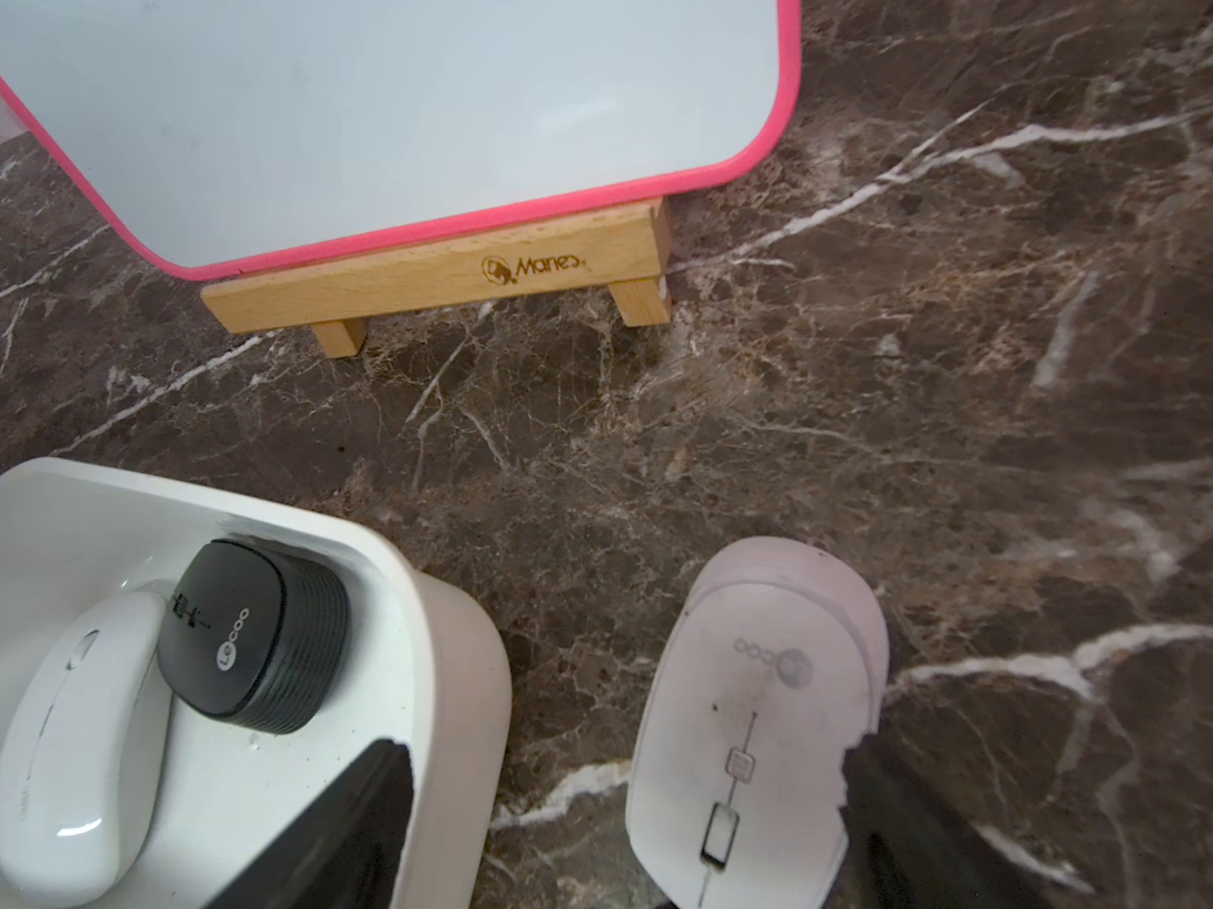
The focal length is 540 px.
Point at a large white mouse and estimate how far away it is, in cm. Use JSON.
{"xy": [771, 670], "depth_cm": 14.1}
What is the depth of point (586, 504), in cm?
20.7
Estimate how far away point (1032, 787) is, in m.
0.142
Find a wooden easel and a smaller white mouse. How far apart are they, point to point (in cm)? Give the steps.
Wooden easel: at (610, 245), depth ≈ 16.9 cm
Smaller white mouse: at (80, 764), depth ≈ 20.3 cm
Gap across the image ≈ 26.3 cm
Depth gap = 20.3 − 16.9 = 3.4 cm
Total distance = √(gap across the image² + depth gap²) = √(26.3² + 3.4²) = 26.5 cm
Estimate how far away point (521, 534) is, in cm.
21.1
